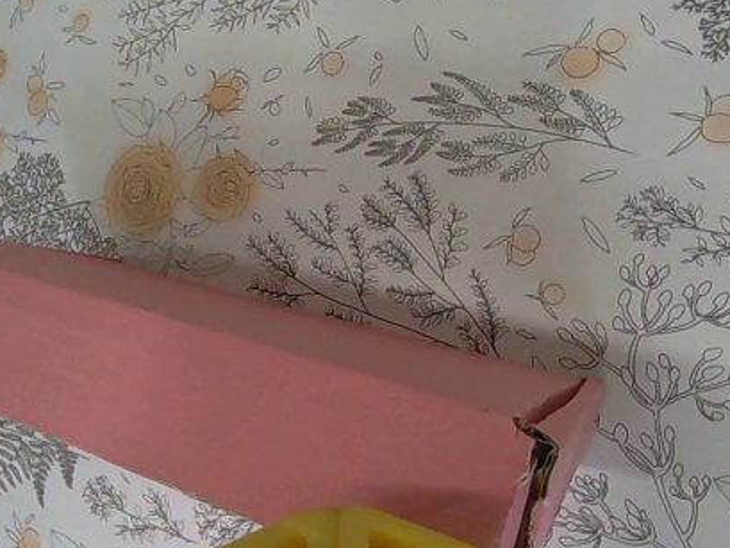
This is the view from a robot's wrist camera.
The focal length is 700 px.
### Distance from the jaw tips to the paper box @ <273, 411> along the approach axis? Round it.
4 centimetres.

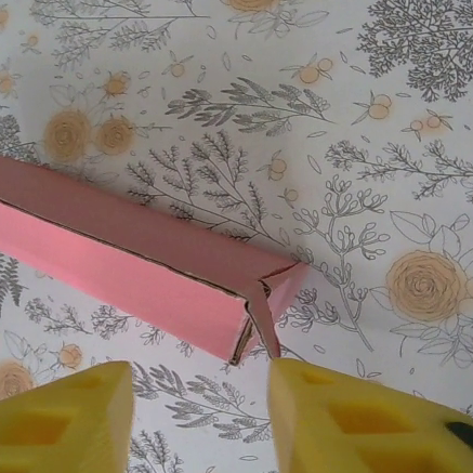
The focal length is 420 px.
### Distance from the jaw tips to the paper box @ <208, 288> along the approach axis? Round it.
4 centimetres.

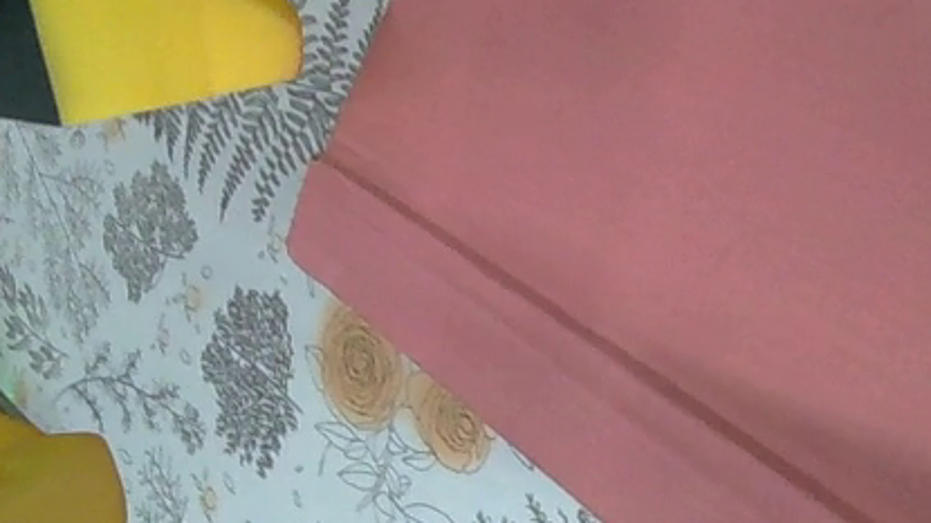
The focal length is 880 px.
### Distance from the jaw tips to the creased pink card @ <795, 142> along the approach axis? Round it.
6 centimetres.

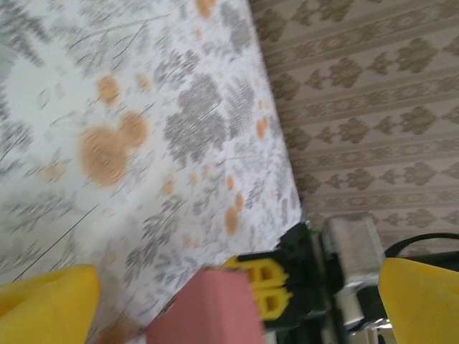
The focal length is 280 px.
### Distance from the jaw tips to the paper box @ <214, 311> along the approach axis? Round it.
3 centimetres.

